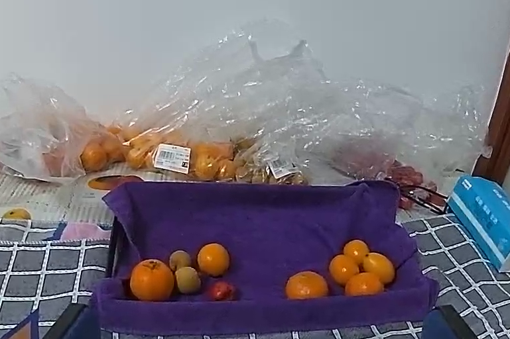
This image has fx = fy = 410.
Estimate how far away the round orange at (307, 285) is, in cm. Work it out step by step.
Real size ≈ 4.2 cm
Edges: (286, 285), (327, 285)
Size in the image = 327 − 286 = 41 px
Depth = focal length × real size / size in the image = 410 × 4.2 / 41 = 42.0 cm
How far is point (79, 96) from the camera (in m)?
0.61
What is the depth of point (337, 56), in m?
0.65
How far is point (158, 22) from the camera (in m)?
0.58
